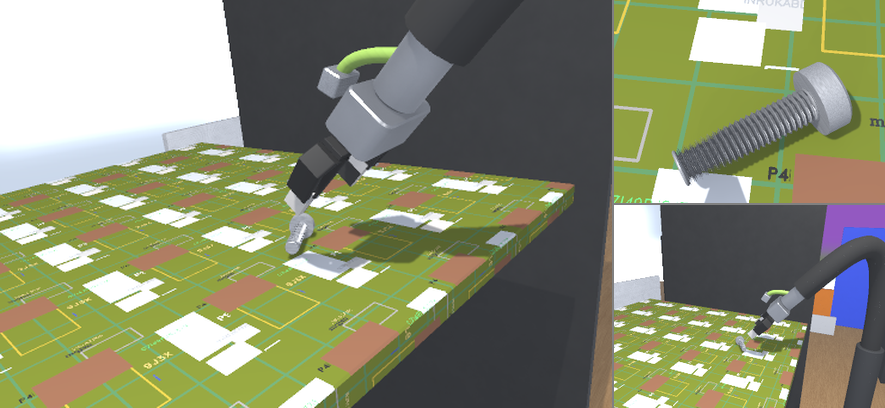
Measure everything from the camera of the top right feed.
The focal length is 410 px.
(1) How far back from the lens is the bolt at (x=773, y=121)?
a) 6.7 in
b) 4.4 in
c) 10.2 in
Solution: a
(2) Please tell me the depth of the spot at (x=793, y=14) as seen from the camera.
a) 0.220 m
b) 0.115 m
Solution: a
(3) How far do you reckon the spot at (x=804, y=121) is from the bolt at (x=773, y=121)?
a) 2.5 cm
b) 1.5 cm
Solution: b
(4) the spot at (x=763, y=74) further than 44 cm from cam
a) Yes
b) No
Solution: b
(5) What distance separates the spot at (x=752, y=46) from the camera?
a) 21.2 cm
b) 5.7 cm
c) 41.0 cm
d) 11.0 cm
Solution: a
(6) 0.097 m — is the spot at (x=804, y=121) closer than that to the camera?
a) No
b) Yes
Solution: a
